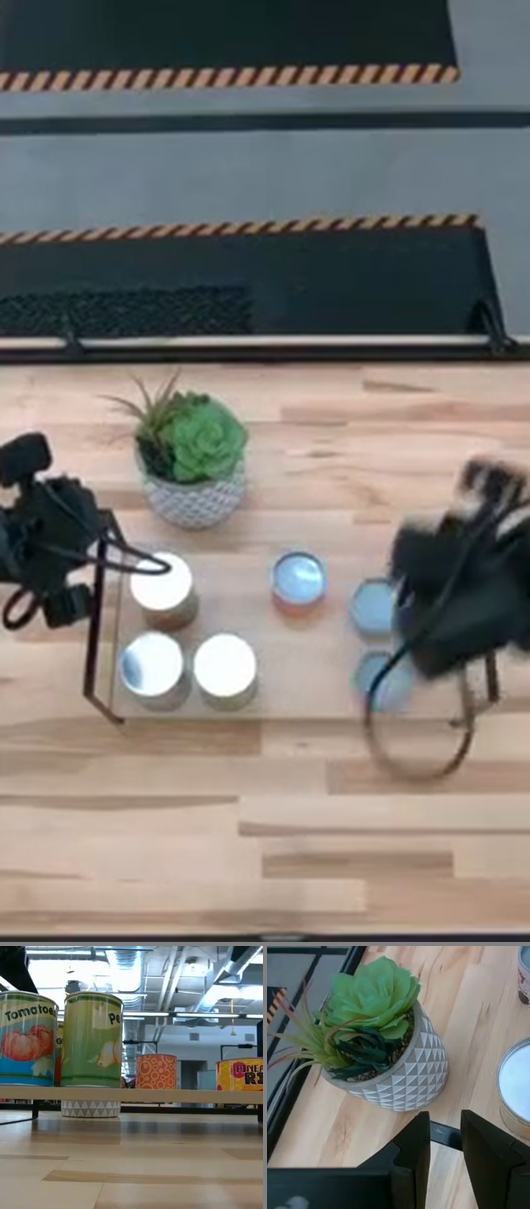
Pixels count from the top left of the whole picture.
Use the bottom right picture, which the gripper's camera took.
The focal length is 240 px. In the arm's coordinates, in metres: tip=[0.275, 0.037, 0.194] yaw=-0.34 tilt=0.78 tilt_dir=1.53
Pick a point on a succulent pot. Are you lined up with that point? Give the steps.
Succulent pot: at (398, 1077)
Spot straight below the gripper: (479, 1155)
Offset right in the image ≈ -0.065 m
Offset up in the image ≈ 0.068 m
Image right, in the arm's axes = (cos(yaw), sin(yaw)) = (cos(-0.34), sin(-0.34)) = (0.943, -0.333)
Image up, in the arm's axes = (-sin(yaw), cos(yaw)) = (0.333, 0.943)
Move = offset right * image right + offset up * image up = -0.065 * (0.943, -0.333) + 0.068 * (0.333, 0.943) = (-0.039, 0.086) m
Goal = tip + move = (0.275, 0.037) + (-0.039, 0.086) = (0.236, 0.123) m
Distance to move = sqrt((-0.039)^2 + 0.086^2) = 0.094 m
Lined up (within 0.02 m)? 0.094 >= 0.02, so no
